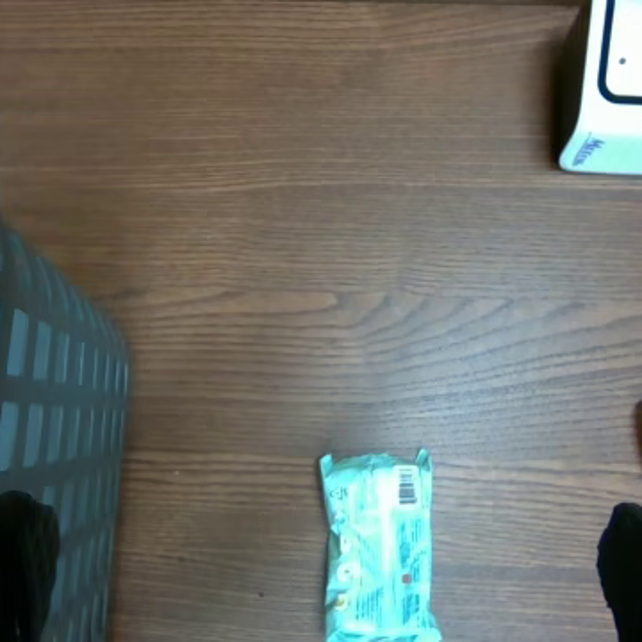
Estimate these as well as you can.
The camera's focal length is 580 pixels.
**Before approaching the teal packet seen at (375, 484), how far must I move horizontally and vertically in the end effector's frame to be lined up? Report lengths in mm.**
Go 35 mm to the right and 199 mm down.

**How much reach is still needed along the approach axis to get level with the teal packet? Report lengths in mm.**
The teal packet is 235 mm ahead.

